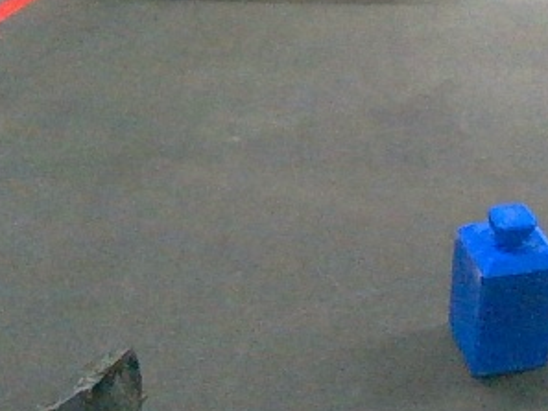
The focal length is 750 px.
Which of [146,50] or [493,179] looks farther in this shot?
[146,50]

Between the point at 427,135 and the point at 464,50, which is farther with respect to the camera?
the point at 464,50

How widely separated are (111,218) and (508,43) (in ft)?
1.795

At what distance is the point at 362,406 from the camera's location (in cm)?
38.4

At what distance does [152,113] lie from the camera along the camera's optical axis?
0.741 metres

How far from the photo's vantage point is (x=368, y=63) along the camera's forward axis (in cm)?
83.0

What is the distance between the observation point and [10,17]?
102.9 centimetres

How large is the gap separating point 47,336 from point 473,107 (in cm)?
44.9

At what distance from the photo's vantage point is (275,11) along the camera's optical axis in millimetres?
1012

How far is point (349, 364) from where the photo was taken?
412 millimetres

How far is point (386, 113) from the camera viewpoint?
0.709m

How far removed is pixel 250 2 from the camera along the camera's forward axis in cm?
105.8

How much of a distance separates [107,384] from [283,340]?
1.138 feet

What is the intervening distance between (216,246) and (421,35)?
0.502 m

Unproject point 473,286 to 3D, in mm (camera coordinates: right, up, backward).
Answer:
(102, -42, -373)

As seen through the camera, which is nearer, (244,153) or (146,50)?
(244,153)

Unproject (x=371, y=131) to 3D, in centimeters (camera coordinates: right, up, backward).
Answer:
(8.9, 6.7, -67.6)

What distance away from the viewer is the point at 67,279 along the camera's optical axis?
50.5 centimetres

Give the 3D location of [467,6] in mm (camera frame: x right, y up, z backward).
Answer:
(269, 278, -1014)

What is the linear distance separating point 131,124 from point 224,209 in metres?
0.191

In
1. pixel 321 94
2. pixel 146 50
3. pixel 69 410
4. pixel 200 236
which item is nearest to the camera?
pixel 69 410

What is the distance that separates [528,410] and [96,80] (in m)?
0.602

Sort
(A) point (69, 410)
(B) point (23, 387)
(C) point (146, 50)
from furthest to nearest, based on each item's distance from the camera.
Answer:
(C) point (146, 50) > (B) point (23, 387) > (A) point (69, 410)
